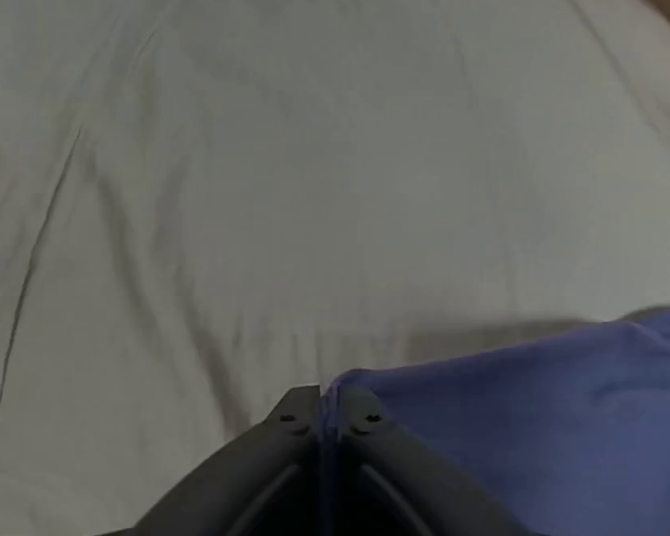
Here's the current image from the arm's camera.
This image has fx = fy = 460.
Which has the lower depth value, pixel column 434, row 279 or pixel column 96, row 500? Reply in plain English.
Looks like pixel column 96, row 500.

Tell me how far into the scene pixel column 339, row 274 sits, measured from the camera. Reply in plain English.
Roughly 9.5 in from the viewpoint.

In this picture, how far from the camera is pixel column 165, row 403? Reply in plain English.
Approximately 7.6 in.

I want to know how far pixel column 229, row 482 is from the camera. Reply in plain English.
I'd say 2.9 in.

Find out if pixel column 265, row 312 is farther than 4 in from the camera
yes

